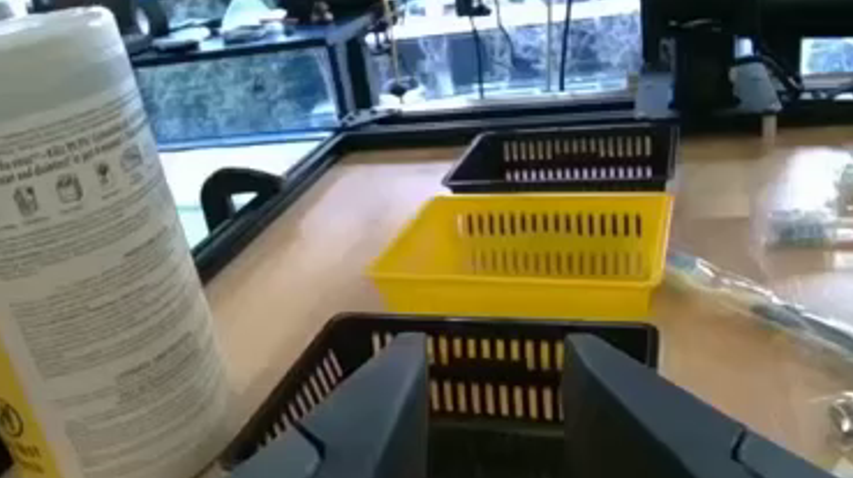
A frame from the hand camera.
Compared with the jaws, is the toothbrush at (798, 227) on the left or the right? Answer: Right.
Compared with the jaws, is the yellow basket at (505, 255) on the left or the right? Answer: Right.
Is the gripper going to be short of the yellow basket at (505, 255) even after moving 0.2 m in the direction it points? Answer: Yes.
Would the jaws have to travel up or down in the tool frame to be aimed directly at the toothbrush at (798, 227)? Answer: Down.
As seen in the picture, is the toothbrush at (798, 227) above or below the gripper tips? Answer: Above.
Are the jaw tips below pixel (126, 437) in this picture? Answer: No.
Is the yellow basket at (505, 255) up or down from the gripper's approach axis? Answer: Down.
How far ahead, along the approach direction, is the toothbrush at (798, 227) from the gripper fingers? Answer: About 14.0 in.
